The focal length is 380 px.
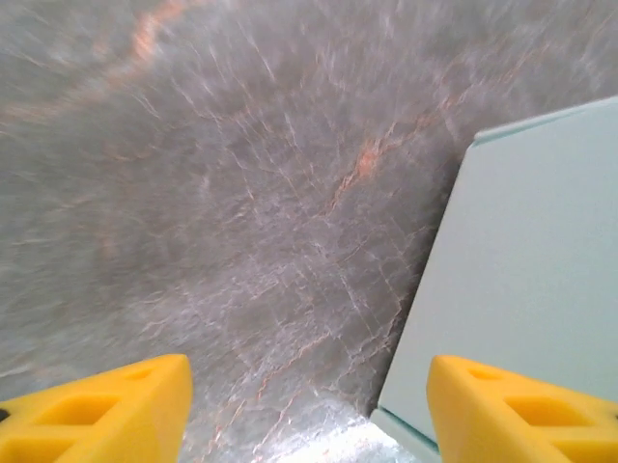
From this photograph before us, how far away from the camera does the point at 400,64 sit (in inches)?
8.16

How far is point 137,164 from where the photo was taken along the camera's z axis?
151 millimetres

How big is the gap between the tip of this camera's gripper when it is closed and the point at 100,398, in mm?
46

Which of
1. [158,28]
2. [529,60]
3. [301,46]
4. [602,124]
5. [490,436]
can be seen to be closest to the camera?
[490,436]

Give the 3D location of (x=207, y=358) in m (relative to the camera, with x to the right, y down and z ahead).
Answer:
(-0.040, 0.051, 0.155)

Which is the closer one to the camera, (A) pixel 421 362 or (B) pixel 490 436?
(B) pixel 490 436

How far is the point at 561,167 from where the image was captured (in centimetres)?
14.5

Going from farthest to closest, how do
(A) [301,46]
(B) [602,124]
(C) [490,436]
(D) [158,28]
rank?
(A) [301,46], (D) [158,28], (B) [602,124], (C) [490,436]

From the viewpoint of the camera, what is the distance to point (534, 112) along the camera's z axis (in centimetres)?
24.7

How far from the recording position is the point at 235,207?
0.165 meters

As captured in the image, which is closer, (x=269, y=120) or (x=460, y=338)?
(x=460, y=338)

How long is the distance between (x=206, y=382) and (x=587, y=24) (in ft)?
1.153

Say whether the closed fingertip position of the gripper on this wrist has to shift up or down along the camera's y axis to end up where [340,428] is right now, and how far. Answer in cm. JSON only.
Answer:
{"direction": "down", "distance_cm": 5.6}

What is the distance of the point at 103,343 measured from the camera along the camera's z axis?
0.462 ft

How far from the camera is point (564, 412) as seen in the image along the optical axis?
0.220 ft

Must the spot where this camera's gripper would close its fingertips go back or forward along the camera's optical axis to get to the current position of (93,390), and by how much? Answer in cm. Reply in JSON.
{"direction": "back", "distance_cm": 2.2}

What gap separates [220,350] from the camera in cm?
15.7

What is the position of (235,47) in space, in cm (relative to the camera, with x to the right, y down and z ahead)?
(-3.1, -8.4, 17.1)

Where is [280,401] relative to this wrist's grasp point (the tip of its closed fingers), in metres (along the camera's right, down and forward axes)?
(-0.011, 0.039, 0.071)

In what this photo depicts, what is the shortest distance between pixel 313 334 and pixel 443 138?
0.131 meters

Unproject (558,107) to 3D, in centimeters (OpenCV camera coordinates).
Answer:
(17.4, -8.5, 25.7)

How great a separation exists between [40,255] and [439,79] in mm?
214

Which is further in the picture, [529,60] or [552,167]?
[529,60]

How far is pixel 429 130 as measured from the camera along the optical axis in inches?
8.29

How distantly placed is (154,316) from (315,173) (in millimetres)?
94

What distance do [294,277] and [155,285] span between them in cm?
5.9

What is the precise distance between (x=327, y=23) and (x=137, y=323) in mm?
167
